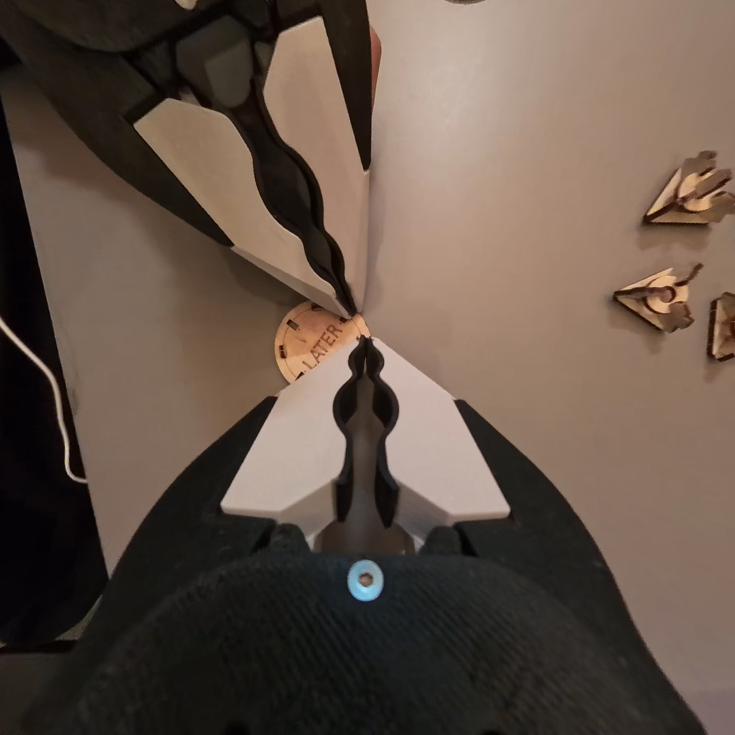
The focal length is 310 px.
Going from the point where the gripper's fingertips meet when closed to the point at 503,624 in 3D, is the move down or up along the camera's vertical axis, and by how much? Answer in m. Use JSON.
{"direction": "down", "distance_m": 0.052}

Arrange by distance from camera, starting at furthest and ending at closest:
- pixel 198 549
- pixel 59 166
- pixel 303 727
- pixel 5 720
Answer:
pixel 5 720 → pixel 59 166 → pixel 198 549 → pixel 303 727

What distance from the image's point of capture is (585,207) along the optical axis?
15.4cm

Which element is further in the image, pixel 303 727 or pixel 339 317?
pixel 339 317

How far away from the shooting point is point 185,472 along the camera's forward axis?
72mm

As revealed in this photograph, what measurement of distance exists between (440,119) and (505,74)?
0.123 ft

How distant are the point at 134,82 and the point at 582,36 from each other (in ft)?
0.657

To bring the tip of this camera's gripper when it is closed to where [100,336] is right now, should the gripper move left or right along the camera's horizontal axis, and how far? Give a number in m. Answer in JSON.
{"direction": "left", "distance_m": 0.154}

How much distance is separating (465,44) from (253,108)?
0.114m

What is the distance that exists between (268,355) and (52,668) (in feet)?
1.100

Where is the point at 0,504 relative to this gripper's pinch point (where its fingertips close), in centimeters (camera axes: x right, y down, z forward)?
(-20.4, 9.1, 1.9)

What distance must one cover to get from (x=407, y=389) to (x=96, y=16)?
0.398 feet

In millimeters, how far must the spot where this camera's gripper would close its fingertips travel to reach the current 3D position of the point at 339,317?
23

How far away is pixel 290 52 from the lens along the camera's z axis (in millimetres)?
90

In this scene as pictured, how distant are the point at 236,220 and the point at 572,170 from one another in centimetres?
16.2

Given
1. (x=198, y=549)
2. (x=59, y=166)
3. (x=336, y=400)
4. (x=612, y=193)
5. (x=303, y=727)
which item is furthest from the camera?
(x=59, y=166)

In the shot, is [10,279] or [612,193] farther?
[10,279]

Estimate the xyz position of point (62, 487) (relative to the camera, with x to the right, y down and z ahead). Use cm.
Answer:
(-18.9, 7.4, 19.1)

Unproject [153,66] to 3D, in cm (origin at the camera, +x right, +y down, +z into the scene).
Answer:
(-5.8, -8.1, 8.3)

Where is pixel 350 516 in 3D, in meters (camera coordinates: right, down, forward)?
(-0.009, 0.083, 0.170)

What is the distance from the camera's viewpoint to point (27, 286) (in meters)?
0.184

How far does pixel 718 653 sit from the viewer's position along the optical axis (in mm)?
157

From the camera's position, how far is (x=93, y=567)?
22.6 centimetres

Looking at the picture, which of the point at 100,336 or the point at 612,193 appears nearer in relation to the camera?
the point at 612,193

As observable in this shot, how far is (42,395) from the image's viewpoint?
18.3 cm

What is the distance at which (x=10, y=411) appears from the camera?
173 mm

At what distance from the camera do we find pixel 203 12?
0.262ft
